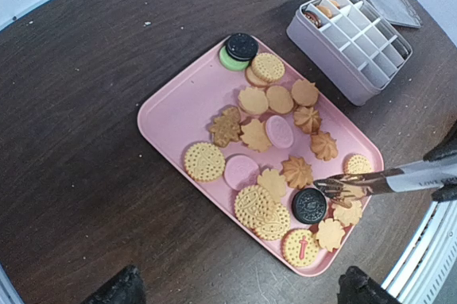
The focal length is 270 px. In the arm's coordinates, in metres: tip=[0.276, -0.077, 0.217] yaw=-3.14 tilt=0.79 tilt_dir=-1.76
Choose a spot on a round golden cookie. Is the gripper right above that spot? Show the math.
Round golden cookie: pixel (204, 160)
Where the gripper would land: (205, 253)
Gap right in the picture ≈ -0.006 m
Gap up in the picture ≈ 0.106 m
Picture right, in the arm's axes = (cos(yaw), sin(yaw)) = (cos(-3.14), sin(-3.14)) = (-1.000, -0.002)
Picture up, in the arm's axes = (-sin(yaw), cos(yaw)) = (0.002, -1.000)
Move = gap right × picture right + gap up × picture up = -0.006 × (-1.000, -0.002) + 0.106 × (0.002, -1.000) = (0.006, -0.106) m
New position = tip + move = (0.276, -0.077) + (0.006, -0.106) = (0.282, -0.183) m
Distance to move = √(0.006² + (-0.106)²) = 0.106 m
Lined up (within 0.02 m)? 0.106 ≥ 0.02, so no
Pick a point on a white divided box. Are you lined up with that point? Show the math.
White divided box: pixel (358, 49)
Where the gripper would land: (205, 253)
Gap right in the picture ≈ 0.212 m
Gap up in the picture ≈ 0.286 m
Picture right, in the arm's axes = (cos(yaw), sin(yaw)) = (cos(-3.14), sin(-3.14)) = (-1.000, -0.002)
Picture up, in the arm's axes = (-sin(yaw), cos(yaw)) = (0.002, -1.000)
Move = gap right × picture right + gap up × picture up = 0.212 × (-1.000, -0.002) + 0.286 × (0.002, -1.000) = (-0.211, -0.286) m
New position = tip + move = (0.276, -0.077) + (-0.211, -0.286) = (0.065, -0.363) m
Distance to move = √((-0.211)² + (-0.286)²) = 0.355 m
Lined up (within 0.02 m)? 0.355 ≥ 0.02, so no
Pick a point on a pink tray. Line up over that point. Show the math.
Pink tray: pixel (176, 117)
Where the gripper would land: (205, 253)
Gap right in the picture ≈ -0.044 m
Gap up in the picture ≈ 0.163 m
Picture right, in the arm's axes = (cos(yaw), sin(yaw)) = (cos(-3.14), sin(-3.14)) = (-1.000, -0.002)
Picture up, in the arm's axes = (-sin(yaw), cos(yaw)) = (0.002, -1.000)
Move = gap right × picture right + gap up × picture up = -0.044 × (-1.000, -0.002) + 0.163 × (0.002, -1.000) = (0.044, -0.163) m
New position = tip + move = (0.276, -0.077) + (0.044, -0.163) = (0.320, -0.240) m
Distance to move = √(0.044² + (-0.163)²) = 0.169 m
Lined up to begin with (within 0.02 m)? 0.169 ≥ 0.02, so no
